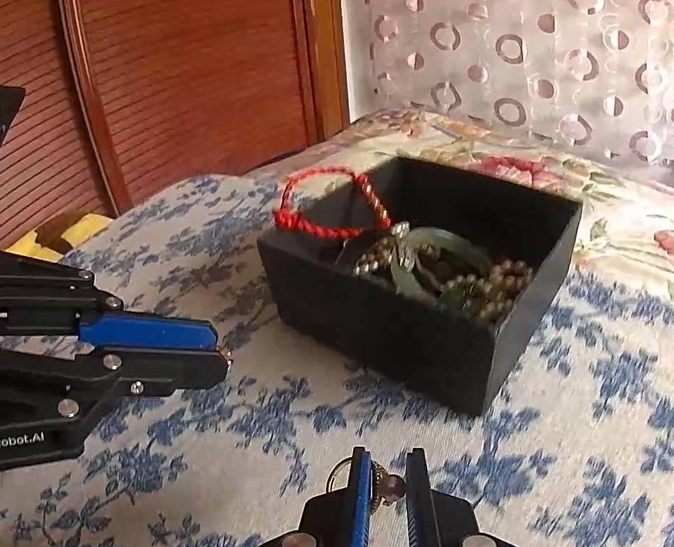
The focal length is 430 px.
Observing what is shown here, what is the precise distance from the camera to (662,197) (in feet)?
3.001

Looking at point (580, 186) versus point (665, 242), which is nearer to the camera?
point (665, 242)

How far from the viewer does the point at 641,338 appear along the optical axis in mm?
194

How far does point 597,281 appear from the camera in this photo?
236 mm

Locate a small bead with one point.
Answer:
(384, 484)

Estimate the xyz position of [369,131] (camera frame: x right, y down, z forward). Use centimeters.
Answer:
(9.2, -45.0, 128.5)

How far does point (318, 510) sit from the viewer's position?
8.5 centimetres

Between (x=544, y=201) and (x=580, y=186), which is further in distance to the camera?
(x=580, y=186)

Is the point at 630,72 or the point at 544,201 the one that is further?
the point at 630,72

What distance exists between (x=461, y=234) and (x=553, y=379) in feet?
0.374

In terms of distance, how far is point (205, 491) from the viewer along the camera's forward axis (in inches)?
6.41

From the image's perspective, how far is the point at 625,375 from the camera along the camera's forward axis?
17.6 cm

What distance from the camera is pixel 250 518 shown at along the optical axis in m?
0.150

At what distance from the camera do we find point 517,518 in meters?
0.132

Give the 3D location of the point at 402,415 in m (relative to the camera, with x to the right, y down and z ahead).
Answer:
(0.029, 0.063, 0.181)

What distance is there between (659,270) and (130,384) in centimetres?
88.9

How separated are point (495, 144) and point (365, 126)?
0.414m

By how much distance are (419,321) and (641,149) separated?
1.968 metres
